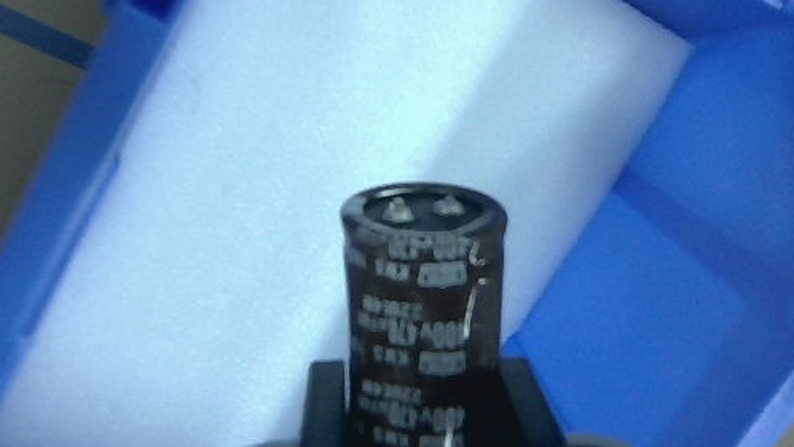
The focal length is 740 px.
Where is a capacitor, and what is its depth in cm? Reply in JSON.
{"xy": [421, 336], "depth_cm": 13.0}
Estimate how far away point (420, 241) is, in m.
0.128
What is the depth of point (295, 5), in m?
0.283
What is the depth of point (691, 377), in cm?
26.1
